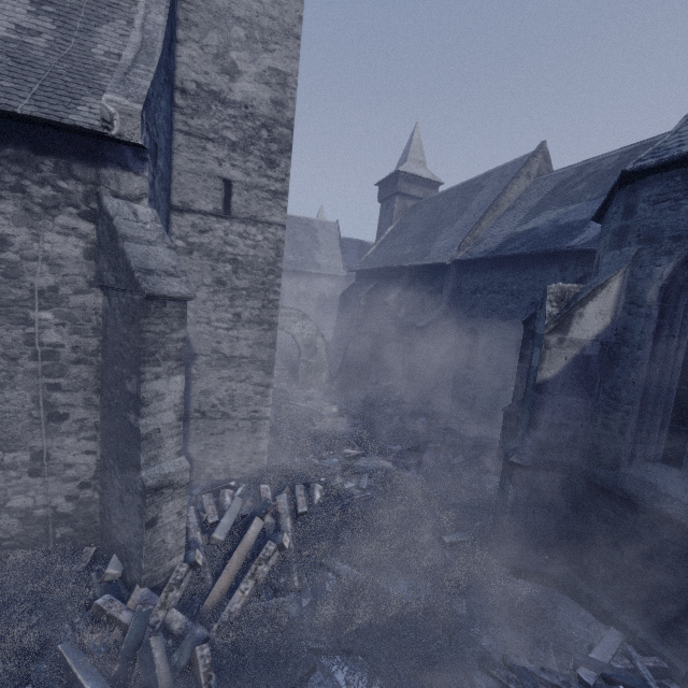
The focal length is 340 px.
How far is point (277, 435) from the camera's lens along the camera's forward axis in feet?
38.7

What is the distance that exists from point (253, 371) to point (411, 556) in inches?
210

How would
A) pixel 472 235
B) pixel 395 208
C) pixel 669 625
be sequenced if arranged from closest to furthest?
pixel 669 625
pixel 472 235
pixel 395 208

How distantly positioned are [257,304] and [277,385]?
9.65 meters

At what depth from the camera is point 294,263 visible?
116ft

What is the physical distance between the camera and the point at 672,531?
5.05 meters

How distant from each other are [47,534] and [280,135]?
8956 millimetres

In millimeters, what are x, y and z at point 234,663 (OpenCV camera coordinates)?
(-1372, 4020, 4324)

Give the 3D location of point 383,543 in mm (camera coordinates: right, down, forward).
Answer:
(741, 3768, 6500)

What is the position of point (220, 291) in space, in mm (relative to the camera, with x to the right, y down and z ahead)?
(-2916, -1235, 8148)

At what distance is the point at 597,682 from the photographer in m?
4.80

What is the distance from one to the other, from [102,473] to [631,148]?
752 inches

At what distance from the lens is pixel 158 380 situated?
473 cm

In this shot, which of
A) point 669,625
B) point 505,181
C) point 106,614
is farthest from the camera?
point 505,181

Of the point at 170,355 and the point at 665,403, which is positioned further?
the point at 665,403

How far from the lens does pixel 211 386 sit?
8.45 m

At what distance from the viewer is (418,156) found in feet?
96.2

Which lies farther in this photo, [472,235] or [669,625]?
[472,235]

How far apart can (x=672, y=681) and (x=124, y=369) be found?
906 centimetres

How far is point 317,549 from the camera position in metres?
6.50

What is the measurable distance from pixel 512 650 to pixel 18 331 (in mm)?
8585

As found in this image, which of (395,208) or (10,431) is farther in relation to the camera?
(395,208)

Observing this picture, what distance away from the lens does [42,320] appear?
203 inches
